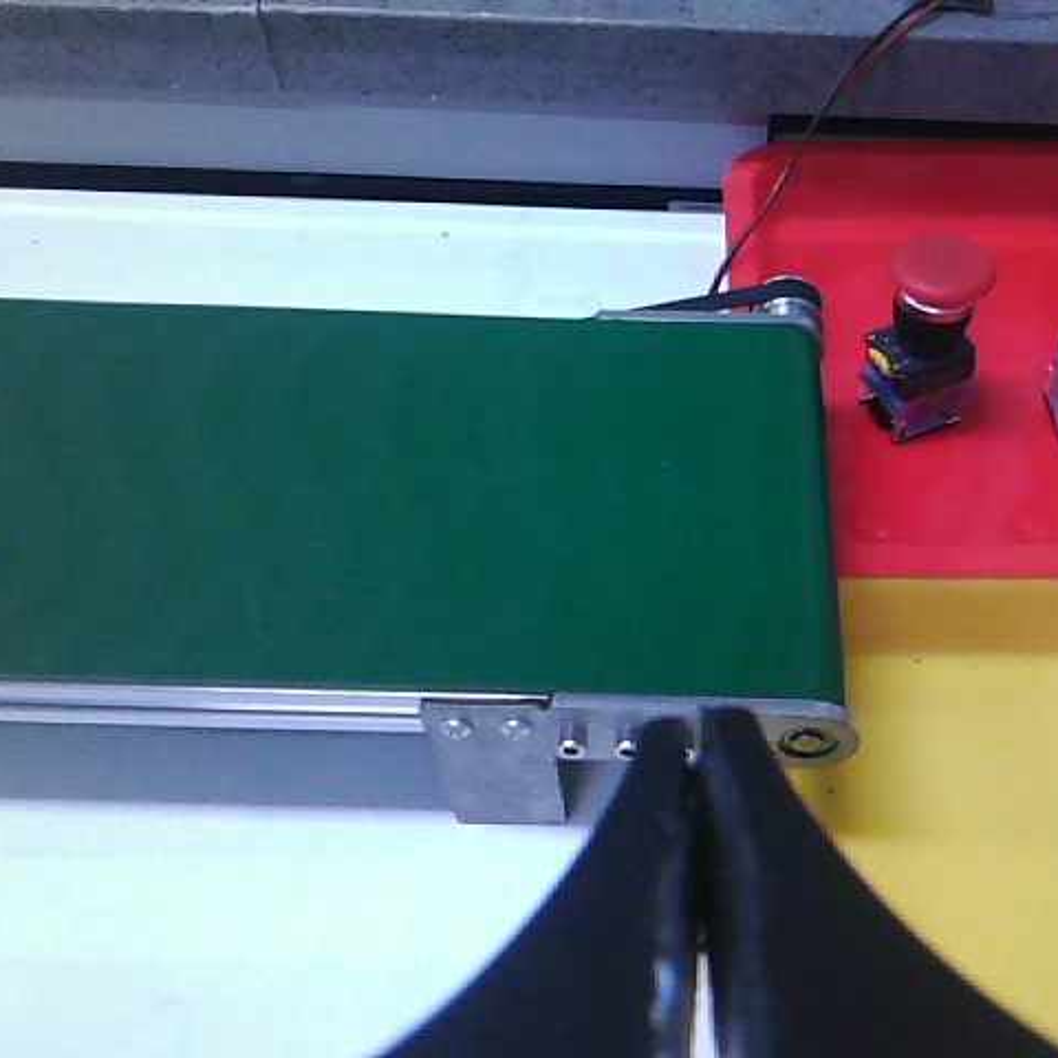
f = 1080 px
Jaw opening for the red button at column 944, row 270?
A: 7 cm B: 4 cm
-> B
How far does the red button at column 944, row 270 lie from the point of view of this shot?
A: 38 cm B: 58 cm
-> A
